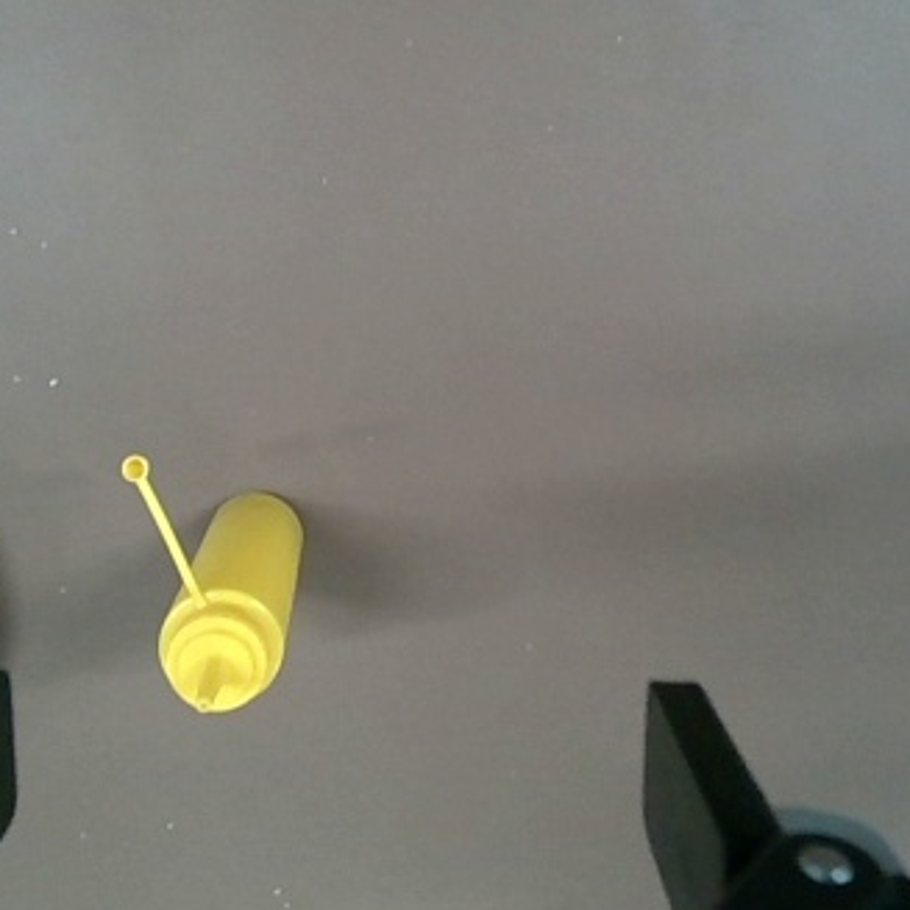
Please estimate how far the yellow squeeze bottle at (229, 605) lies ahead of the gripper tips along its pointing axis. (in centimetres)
Around 24.3 centimetres forward.
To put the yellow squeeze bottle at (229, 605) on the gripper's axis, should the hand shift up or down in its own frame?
The gripper should go down.
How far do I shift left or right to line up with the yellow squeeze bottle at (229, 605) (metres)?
About 0.056 metres left.
